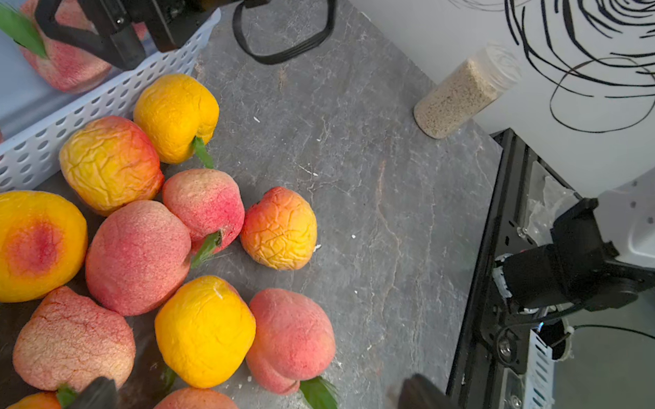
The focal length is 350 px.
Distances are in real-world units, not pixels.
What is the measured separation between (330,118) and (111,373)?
1.190ft

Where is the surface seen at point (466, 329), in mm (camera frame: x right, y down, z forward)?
(151, 132, 442)

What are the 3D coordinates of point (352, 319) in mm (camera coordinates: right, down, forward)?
(21, 106, 360)

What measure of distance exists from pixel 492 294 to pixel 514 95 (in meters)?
0.362

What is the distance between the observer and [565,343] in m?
0.530

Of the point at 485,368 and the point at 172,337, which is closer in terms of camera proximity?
the point at 172,337

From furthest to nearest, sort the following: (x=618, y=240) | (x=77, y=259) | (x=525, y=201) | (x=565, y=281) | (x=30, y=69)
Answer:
(x=525, y=201), (x=565, y=281), (x=618, y=240), (x=30, y=69), (x=77, y=259)

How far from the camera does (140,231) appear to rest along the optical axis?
20.3cm

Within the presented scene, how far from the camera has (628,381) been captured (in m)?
0.570

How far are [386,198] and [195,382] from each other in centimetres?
30.9

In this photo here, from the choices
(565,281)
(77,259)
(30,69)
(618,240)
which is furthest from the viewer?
(565,281)

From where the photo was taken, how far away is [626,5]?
21.82 inches

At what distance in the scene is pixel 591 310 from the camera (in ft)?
1.349

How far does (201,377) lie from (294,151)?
0.828ft

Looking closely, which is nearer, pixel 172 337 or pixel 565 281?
pixel 172 337

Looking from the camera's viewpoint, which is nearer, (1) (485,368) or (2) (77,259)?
(2) (77,259)

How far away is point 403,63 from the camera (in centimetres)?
61.3

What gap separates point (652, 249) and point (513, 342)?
156mm

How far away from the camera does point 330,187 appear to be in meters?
0.413

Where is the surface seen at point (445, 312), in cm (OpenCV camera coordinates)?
(12.8, 11.4, 43.6)

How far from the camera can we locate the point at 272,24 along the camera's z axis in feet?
1.555

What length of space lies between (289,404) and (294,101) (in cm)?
31.1

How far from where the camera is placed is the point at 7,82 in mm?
247
